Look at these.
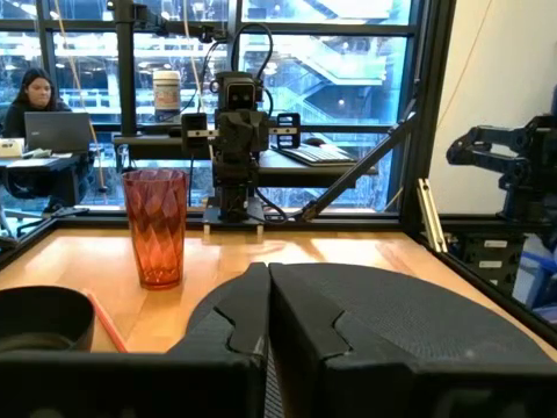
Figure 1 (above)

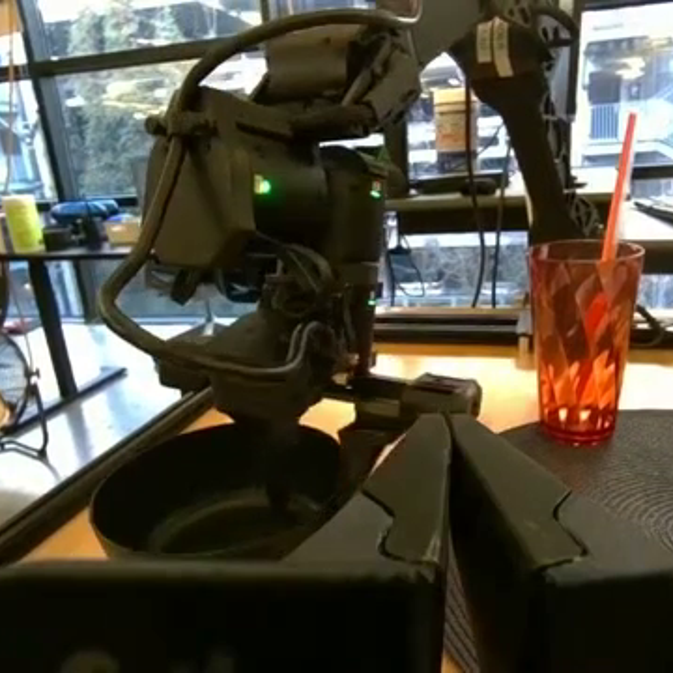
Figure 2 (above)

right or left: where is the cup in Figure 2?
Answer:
right
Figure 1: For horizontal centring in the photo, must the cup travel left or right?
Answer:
right
